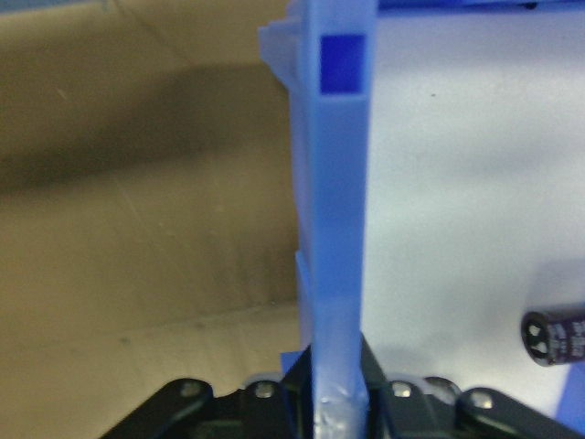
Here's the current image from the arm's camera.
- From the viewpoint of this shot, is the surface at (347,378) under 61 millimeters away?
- no
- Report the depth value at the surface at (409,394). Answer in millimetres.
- 109 millimeters
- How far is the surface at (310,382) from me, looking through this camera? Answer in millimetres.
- 122 millimeters
